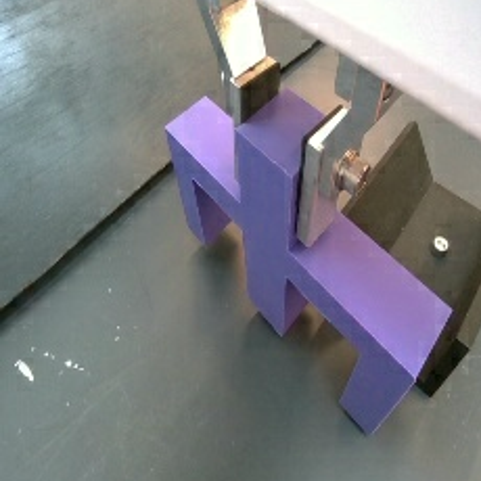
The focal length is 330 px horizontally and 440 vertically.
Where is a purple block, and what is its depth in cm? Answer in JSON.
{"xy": [394, 318], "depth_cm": 14.0}
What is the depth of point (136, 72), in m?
0.268
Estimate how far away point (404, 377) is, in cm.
13.4
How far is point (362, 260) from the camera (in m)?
0.153
